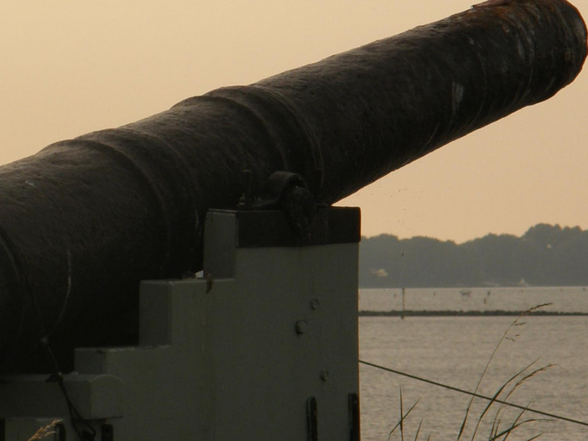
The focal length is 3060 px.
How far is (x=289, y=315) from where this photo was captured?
1053 centimetres

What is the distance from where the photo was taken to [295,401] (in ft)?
34.5

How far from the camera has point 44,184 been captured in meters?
9.75

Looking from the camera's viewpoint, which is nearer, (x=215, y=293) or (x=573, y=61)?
(x=215, y=293)

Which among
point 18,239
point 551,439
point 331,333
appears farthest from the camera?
point 551,439

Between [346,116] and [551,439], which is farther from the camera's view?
[551,439]

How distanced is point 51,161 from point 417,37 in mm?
2900

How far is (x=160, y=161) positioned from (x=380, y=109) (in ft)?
5.94

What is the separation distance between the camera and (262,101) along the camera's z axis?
1132 cm

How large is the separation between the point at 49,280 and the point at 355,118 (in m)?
2.74

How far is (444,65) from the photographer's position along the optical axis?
1252 cm

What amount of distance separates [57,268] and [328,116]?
7.96 ft

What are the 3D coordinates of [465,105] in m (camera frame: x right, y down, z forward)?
(0.71, -0.48, 12.70)

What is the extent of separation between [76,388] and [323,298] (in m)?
1.85

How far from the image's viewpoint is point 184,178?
10.4 meters

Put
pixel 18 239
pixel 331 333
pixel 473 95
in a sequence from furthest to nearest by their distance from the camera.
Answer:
pixel 473 95 > pixel 331 333 > pixel 18 239

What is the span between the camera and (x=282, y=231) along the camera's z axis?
413 inches

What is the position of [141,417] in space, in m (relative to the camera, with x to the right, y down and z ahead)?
(-0.47, 0.61, 9.45)

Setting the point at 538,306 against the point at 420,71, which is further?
the point at 420,71

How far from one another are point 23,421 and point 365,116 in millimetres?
3257

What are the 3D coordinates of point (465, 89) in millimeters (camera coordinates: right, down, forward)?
(709, -541, 12635)

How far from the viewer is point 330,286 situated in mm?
10835

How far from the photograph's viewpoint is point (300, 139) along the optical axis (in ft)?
37.1
